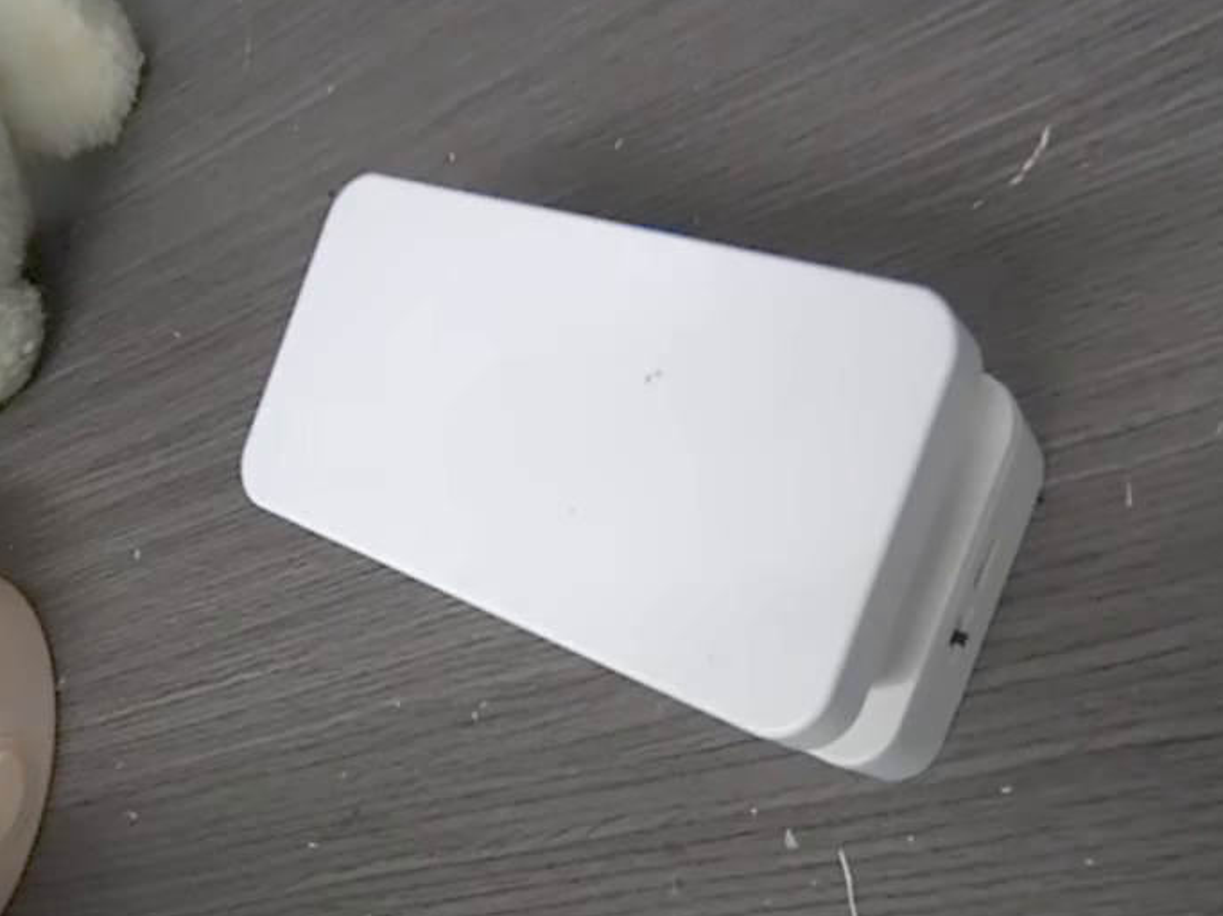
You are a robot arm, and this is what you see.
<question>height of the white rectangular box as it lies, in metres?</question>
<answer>0.058 m.</answer>
